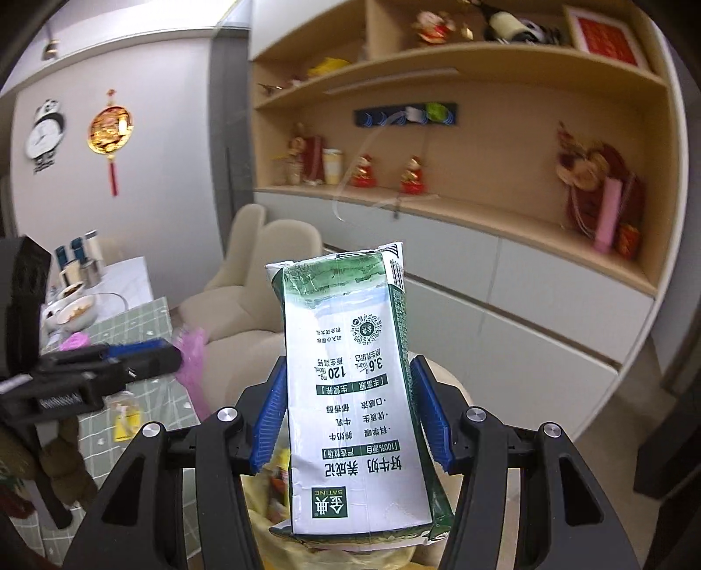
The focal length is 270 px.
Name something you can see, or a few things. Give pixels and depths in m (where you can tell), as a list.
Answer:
- table [131, 320]: 0.559 m
- yellow packet [125, 415]

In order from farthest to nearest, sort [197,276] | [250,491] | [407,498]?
[197,276] > [250,491] > [407,498]

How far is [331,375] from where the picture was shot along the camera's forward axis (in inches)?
4.08

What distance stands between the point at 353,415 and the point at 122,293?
1019 millimetres

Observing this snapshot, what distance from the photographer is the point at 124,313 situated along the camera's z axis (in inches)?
23.13

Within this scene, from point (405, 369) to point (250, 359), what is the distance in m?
0.30

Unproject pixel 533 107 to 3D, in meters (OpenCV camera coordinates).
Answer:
(0.550, -0.563, 0.526)

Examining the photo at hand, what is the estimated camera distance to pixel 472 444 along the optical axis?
66 millimetres

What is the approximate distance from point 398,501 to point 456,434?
0.04 m

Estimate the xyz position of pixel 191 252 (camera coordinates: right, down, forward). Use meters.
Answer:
(-1.308, -0.346, 1.939)

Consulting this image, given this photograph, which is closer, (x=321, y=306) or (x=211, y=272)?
(x=321, y=306)

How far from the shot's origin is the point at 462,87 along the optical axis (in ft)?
2.15

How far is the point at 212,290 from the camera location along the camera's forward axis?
4.571 ft

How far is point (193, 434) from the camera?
0.220 feet

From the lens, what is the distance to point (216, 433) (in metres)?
0.07

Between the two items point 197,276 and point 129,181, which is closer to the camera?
point 129,181

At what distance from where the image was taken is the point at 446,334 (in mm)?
748

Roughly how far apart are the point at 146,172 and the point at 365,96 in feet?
5.42
